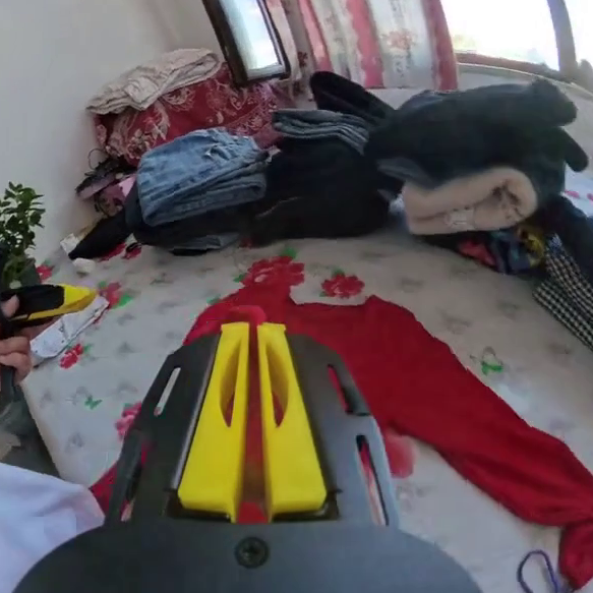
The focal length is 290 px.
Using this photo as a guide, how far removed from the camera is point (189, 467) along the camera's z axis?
2.28 inches

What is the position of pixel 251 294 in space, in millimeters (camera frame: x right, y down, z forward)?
(-97, -5, 621)

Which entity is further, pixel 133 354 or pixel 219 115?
pixel 219 115

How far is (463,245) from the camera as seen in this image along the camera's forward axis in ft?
1.910

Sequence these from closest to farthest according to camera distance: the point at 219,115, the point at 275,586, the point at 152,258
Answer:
the point at 275,586 < the point at 152,258 < the point at 219,115

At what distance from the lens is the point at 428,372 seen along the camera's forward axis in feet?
1.301

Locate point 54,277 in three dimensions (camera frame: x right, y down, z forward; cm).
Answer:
(-112.0, -12.6, 102.7)

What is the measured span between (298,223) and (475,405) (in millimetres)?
573

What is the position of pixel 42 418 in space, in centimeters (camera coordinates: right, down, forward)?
(-56.2, 26.4, 43.0)

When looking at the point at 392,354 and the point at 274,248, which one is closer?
the point at 392,354

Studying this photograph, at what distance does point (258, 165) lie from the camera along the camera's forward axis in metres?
0.699

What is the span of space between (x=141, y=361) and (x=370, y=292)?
0.488m

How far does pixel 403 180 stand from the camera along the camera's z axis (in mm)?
566

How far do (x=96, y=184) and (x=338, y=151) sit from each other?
1.237 metres

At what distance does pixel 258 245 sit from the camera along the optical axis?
2.585ft

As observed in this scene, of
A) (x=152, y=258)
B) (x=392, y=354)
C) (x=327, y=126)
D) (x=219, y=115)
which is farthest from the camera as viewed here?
(x=219, y=115)

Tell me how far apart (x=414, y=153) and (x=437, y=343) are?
32.5cm

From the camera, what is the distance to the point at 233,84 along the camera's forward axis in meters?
1.395

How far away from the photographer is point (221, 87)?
53.17 inches

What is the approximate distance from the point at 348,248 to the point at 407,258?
14.3 centimetres

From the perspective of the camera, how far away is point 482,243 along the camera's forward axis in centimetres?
55.1

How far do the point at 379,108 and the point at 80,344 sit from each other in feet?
3.104
